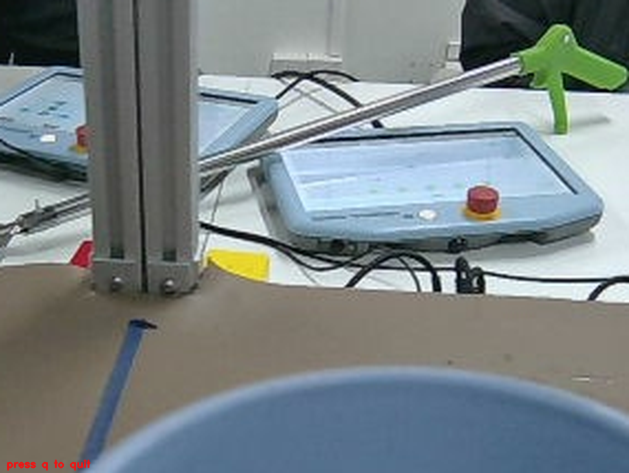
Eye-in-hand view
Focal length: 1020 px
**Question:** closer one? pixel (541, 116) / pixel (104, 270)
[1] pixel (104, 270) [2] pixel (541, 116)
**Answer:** 1

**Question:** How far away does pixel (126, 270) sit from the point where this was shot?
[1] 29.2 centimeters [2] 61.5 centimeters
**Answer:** 2

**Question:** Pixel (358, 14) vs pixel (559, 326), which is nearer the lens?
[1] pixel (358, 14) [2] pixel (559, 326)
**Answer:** 2

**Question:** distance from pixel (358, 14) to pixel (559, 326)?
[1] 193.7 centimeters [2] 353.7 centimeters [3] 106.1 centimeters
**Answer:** 1

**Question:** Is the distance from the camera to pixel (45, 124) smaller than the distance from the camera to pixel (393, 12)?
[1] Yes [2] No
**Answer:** 1

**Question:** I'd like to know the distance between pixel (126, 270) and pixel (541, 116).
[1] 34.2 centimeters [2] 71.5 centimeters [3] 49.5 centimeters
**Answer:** 2

